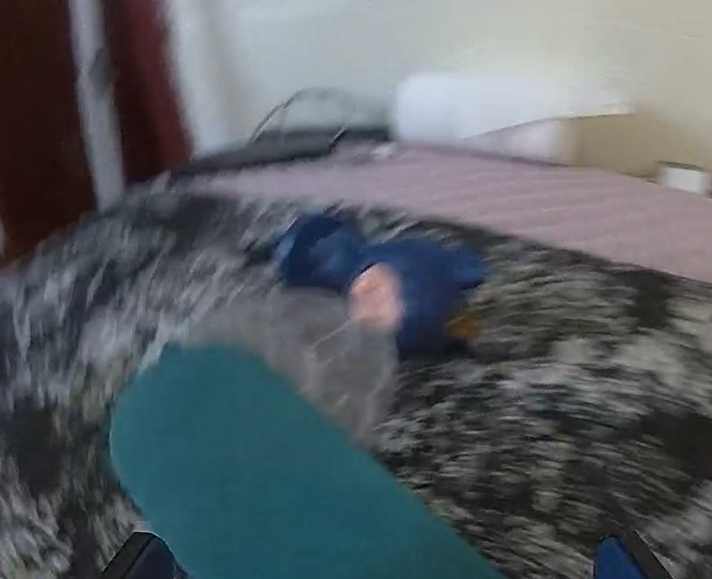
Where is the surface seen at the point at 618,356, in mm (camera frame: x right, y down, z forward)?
(130, 30, 251)

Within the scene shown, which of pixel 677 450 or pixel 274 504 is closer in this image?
pixel 274 504

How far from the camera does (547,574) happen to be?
163 mm

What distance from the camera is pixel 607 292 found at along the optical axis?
0.969ft

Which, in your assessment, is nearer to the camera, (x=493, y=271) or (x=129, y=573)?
(x=129, y=573)

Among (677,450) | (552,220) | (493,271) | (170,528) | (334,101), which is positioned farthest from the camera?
(334,101)

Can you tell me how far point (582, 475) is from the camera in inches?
7.72

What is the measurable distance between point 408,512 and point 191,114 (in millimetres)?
745

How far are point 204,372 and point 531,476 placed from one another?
13.1 centimetres

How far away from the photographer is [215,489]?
6.23 inches

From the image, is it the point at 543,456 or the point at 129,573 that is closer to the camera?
the point at 129,573

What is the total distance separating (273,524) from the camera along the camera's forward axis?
149mm

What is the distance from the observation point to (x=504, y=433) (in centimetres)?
22.0

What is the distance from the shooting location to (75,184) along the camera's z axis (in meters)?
1.43

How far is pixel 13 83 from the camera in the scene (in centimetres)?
120.9

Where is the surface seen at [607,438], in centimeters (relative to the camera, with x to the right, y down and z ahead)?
(10.7, 6.0, 21.0)

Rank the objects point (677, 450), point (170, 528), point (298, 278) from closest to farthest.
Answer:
point (170, 528) < point (677, 450) < point (298, 278)

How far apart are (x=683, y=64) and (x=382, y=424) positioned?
0.44 m

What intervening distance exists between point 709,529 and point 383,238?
0.848 ft

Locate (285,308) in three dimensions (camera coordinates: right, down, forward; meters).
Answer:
(-0.036, 0.009, 0.279)

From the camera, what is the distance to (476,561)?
138 mm

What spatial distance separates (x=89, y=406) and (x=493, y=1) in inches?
19.47

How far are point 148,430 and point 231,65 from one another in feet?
2.07
